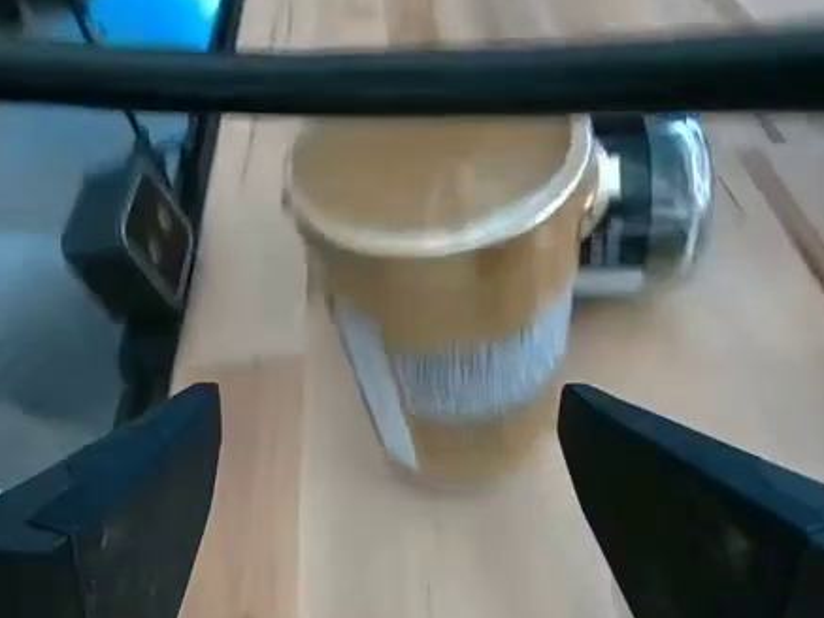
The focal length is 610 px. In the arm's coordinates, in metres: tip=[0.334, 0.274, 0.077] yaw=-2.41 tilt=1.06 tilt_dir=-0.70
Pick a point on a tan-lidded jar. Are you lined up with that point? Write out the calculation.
Tan-lidded jar: at (440, 206)
Going straight down, the gripper lands at: (443, 556)
Error right in the image ≈ 0.013 m
Error up in the image ≈ 0.028 m
Image right, in the arm's axes = (cos(yaw), sin(yaw)) = (cos(-2.41), sin(-2.41)) = (-0.744, -0.668)
Image up, in the arm's axes = (-sin(yaw), cos(yaw)) = (0.668, -0.744)
Move = error right × image right + error up × image up = 0.013 × (-0.744, -0.668) + 0.028 × (0.668, -0.744) = (0.009, -0.030) m
New position = tip + move = (0.334, 0.274) + (0.009, -0.030) = (0.343, 0.244) m
Distance to move = √(0.009² + (-0.030)²) = 0.031 m
Lined up (within 0.02 m)? 0.031 ≥ 0.02, so no
